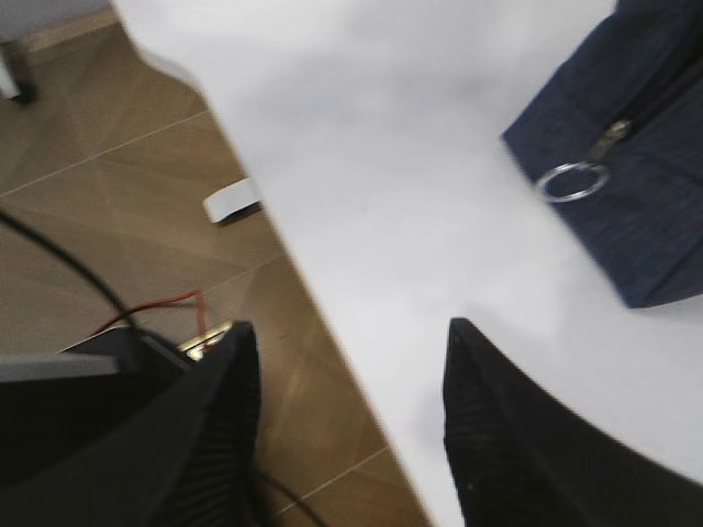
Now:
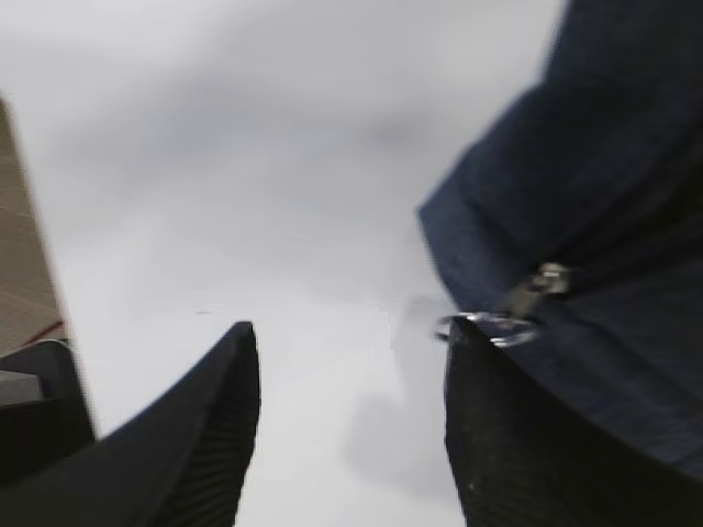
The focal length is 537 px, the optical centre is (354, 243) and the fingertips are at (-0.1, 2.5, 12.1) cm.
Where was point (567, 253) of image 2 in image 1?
[629, 110]
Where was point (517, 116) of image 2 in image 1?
[599, 34]
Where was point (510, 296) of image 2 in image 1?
[591, 149]
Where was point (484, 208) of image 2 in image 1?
[577, 96]
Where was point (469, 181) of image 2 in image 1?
[565, 81]
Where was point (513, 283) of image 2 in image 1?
[592, 143]
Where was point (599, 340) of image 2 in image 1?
[649, 163]
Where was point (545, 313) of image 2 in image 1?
[613, 155]
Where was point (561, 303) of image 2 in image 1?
[624, 143]
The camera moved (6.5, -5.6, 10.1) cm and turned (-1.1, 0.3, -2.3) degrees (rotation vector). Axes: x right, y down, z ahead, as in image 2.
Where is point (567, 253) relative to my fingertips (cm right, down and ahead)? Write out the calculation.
In image 1: (629, 110)
Lens distortion: small
Without the rotation = (629, 110) rotated by (1.1, -0.3, 2.3) degrees = (632, 111)
Parallax in y = 111 - 253 = -142 px
Pixels from centre = 111 - 243 = -132 px
Depth = (focal length * move down - pixels from centre * move ahead) / parallax = (537 * (-5.6) - (-132) * 10.1) / (-142) = (-3007.2 - (-1333.2)) / (-142) = -1674 / (-142) = 11.8 cm
Right of the camera = (x - centre x) * depth / focal length = (567 - 354) * 11.8 / 537 = 4.7 cm
Down from the camera = (y - centre y) * depth / focal length = (253 - 243) * 11.8 / 537 = 0.2 cm
Offset = (right, down, depth) - fingertips = (4.7, 0.2, 11.8) - (-0.1, 2.5, 12.1) = (4.8, -2.3, -0.3) cm
If I closed now, would that point be between the fingertips? no
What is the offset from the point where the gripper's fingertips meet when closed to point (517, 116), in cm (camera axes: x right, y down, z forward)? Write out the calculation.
In image 1: (599, 34)
Lens distortion: too large to triangulate
Depth ~ 11.3 cm
Right of the camera = (x - centre x) * depth / focal length = (517 - 354) * 11.3 / 537 = 3.4 cm
Down from the camera = (y - centre y) * depth / focal length = (116 - 243) * 11.3 / 537 = -2.7 cm
Offset = (right, down, depth) - fingertips = (3.4, -2.7, 11.3) - (-0.1, 2.5, 12.1) = (3.5, -5.2, -0.8) cm
If I closed now, would that point be between the fingertips? no
